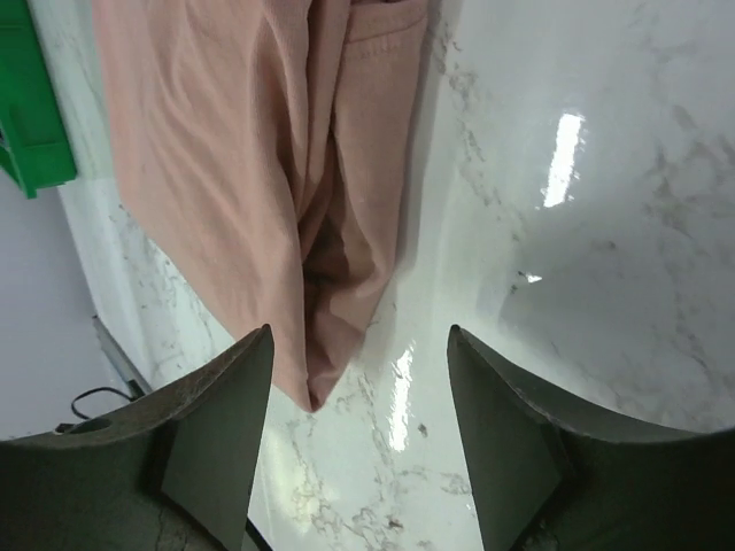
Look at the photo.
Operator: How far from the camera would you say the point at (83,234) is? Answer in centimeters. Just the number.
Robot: 68.1
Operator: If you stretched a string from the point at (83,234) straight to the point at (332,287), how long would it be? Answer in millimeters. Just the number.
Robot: 644
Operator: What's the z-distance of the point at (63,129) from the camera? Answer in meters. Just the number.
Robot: 0.545
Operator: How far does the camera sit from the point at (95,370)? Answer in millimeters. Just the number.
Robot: 929
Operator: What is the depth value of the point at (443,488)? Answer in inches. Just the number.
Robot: 8.3
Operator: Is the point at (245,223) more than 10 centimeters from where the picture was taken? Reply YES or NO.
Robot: YES
